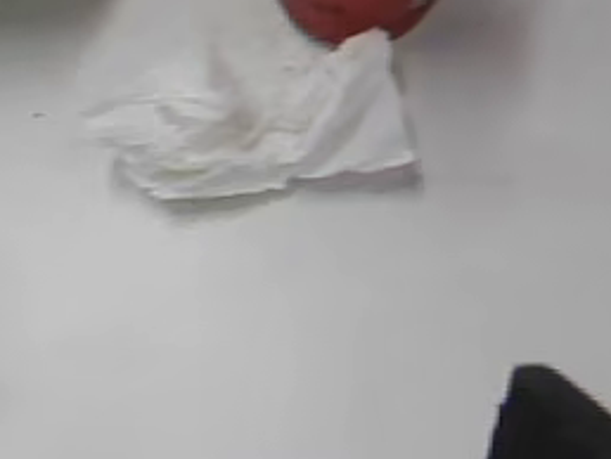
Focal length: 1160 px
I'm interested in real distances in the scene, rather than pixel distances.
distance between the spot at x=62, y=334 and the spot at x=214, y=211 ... 62 mm
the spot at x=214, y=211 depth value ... 371 mm
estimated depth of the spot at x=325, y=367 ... 355 mm
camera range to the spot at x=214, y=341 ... 358 mm
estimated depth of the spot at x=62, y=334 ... 359 mm
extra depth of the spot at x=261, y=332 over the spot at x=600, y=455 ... 257 mm
